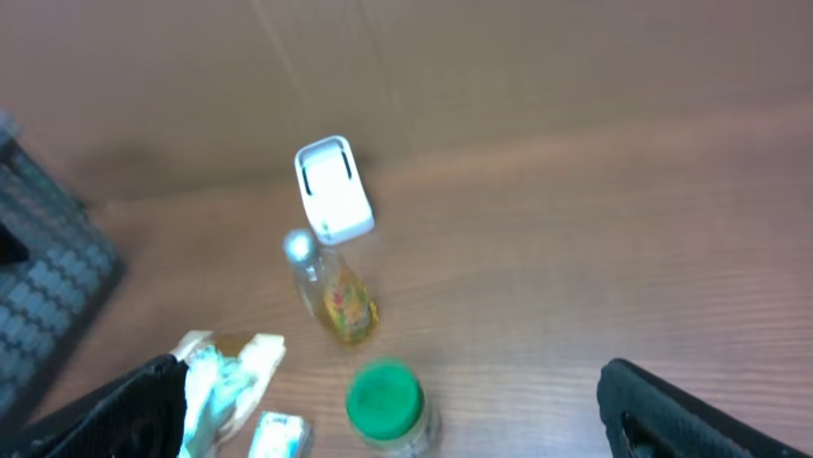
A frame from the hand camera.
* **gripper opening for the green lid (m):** 0.063
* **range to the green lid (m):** 0.348
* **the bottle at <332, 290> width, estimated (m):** 0.057
